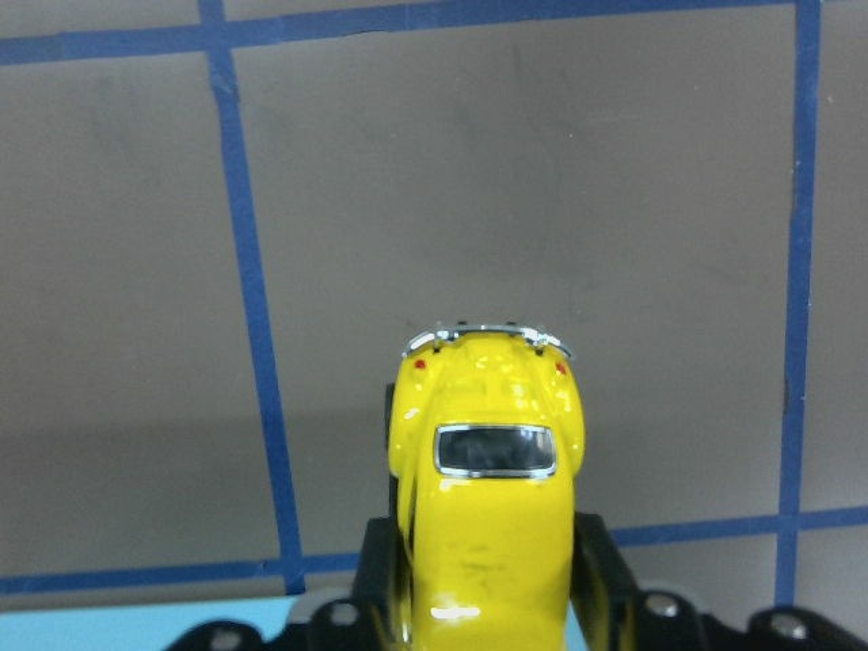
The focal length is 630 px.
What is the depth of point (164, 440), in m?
0.29
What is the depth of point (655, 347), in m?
0.28
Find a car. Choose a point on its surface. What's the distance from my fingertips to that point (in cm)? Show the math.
Where the fingertips would meet: at (484, 557), depth ≈ 16.0 cm
Car: at (486, 419), depth ≈ 14.3 cm
Ahead = object depth - fingertip depth = 14.3 - 16.0 = -1.7 cm
Right of the fingertips ≈ -0.1 cm
Down from the fingertips ≈ -3.8 cm
Distance = √(ahead² + right² + down²) = √((-1.7)² + (-0.1)² + (-3.8)²) = 4.2 cm
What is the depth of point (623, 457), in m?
0.29
